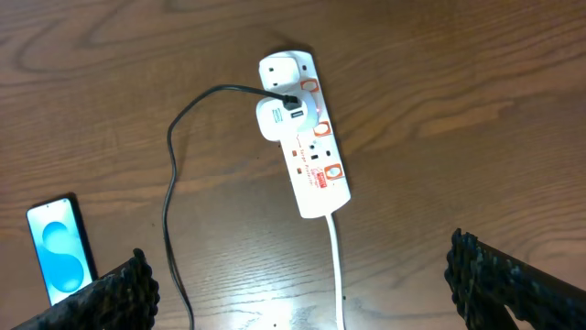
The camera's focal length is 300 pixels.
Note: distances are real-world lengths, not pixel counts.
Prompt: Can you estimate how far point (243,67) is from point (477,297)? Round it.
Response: 0.38 m

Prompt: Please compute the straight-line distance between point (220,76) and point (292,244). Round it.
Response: 0.24 m

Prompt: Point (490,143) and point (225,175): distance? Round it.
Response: 0.34 m

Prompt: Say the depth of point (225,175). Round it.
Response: 0.40 m

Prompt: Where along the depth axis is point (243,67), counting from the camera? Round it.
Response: 0.40 m

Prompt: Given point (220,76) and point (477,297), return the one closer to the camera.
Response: Point (477,297)

